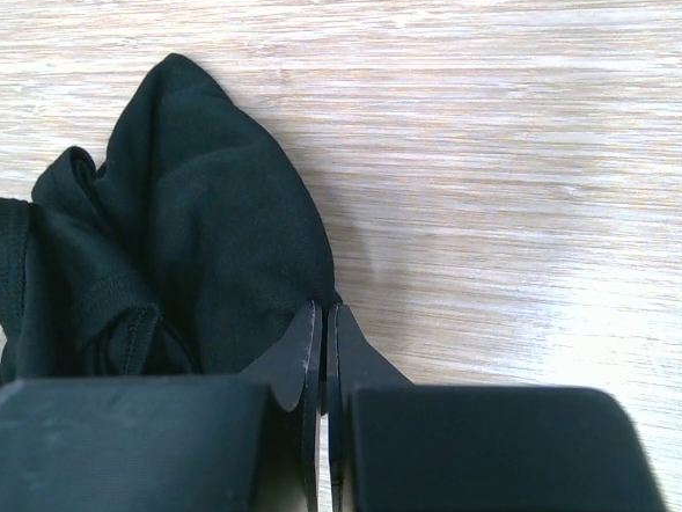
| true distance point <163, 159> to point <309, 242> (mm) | 85 |
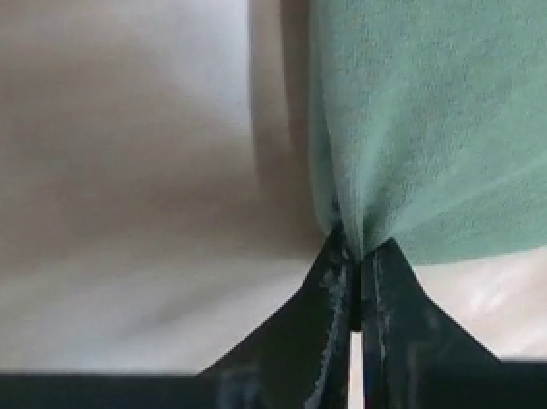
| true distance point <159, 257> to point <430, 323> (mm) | 57 |
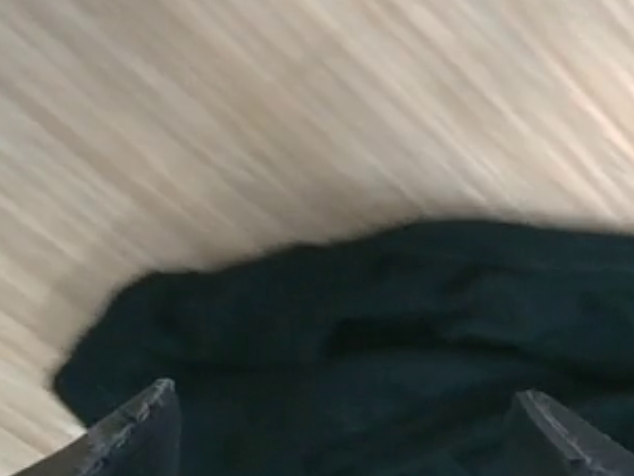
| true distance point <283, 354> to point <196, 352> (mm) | 21 |
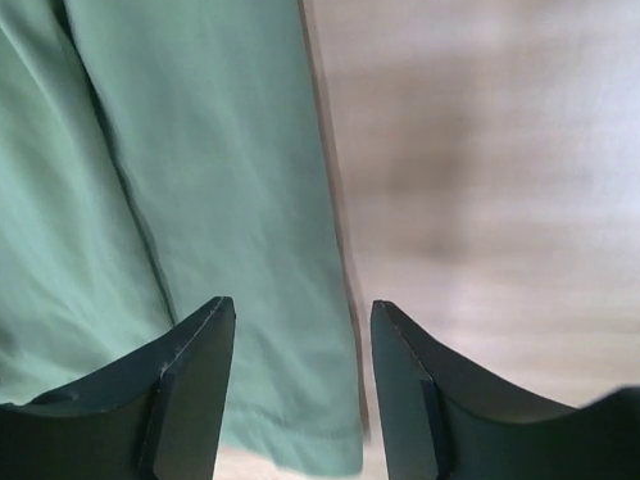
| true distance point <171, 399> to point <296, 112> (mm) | 105 |
